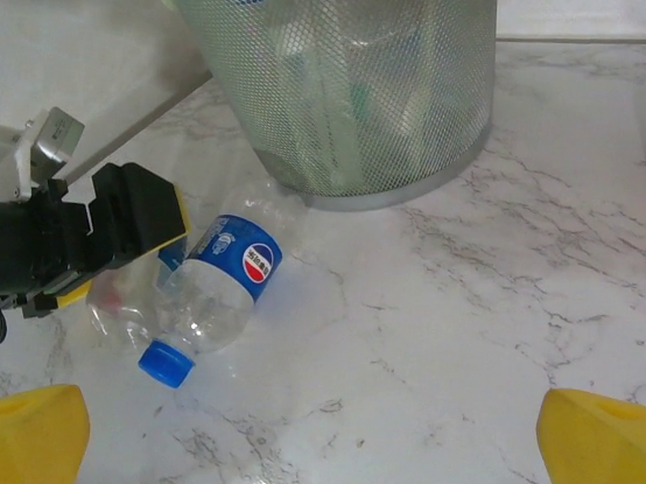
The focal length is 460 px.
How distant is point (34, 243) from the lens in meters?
0.26

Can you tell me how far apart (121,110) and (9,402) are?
2.174ft

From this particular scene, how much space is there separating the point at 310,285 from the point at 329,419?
0.10 meters

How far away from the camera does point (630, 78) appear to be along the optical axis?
392 millimetres

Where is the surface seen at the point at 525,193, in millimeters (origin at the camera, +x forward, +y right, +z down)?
(336, 147, -36)

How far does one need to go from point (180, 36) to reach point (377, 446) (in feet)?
2.20

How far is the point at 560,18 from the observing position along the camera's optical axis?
1.498ft

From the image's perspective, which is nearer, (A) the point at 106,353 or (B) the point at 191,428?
(B) the point at 191,428

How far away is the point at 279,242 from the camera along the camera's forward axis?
37.3 cm

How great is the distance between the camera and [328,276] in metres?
0.33

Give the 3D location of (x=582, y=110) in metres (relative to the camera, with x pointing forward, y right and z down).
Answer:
(0.381, 0.215, -0.109)

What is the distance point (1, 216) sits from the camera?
247 mm

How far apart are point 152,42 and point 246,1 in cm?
48.2

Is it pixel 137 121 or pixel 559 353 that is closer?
pixel 559 353

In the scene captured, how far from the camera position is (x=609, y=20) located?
434mm

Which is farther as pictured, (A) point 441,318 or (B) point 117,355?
(B) point 117,355

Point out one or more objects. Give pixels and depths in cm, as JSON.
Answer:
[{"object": "bin", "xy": [381, 103], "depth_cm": 30.0}]

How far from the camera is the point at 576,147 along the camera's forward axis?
353 mm
